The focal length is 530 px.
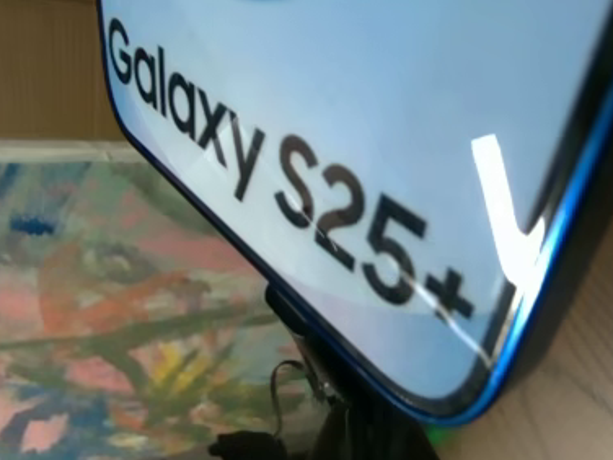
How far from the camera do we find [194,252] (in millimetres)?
1002

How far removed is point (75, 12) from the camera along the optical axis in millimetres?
651

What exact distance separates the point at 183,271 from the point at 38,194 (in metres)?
0.30

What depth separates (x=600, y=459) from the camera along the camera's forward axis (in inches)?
10.97

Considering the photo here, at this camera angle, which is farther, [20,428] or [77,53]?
[20,428]

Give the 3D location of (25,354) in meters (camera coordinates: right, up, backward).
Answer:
(-0.522, -0.234, -1.024)

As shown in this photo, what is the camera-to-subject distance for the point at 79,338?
1.05 m

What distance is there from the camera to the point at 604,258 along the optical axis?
27.3 centimetres

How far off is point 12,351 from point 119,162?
1.486 feet

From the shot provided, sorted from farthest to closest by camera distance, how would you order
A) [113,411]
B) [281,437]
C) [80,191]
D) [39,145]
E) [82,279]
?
[113,411]
[82,279]
[80,191]
[39,145]
[281,437]

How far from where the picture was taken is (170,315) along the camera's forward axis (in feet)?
3.60

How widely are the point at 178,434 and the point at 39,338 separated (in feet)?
1.84

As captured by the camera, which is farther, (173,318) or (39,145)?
(173,318)

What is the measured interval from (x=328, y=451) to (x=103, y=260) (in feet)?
3.06

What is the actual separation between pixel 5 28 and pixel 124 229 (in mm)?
357

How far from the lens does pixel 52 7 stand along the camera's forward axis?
639mm

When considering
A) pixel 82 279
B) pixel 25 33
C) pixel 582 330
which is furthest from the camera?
pixel 82 279

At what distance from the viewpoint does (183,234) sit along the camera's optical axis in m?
0.96

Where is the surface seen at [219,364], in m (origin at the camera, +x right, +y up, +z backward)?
(-0.206, -0.323, -1.280)

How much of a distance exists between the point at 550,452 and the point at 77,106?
0.68 m

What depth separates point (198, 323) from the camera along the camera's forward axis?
1.15 metres

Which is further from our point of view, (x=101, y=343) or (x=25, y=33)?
(x=101, y=343)

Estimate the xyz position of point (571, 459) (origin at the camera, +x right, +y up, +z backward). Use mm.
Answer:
(157, -136, -296)
